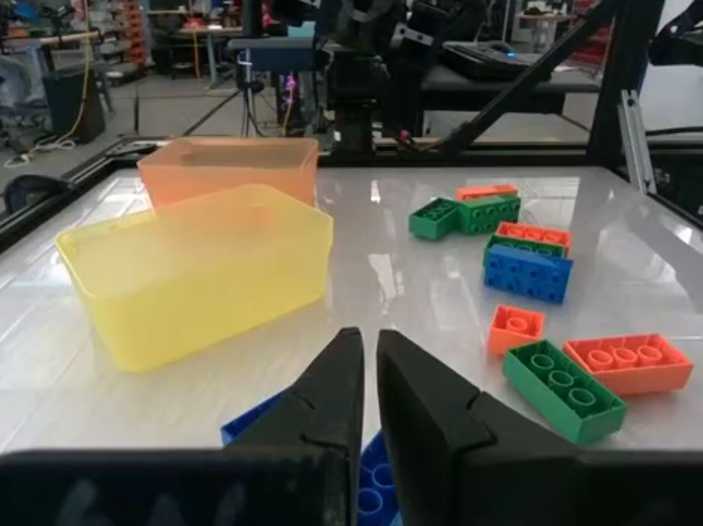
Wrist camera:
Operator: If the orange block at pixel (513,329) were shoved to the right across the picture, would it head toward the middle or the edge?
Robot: the edge
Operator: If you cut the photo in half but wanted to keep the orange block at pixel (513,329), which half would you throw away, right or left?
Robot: left
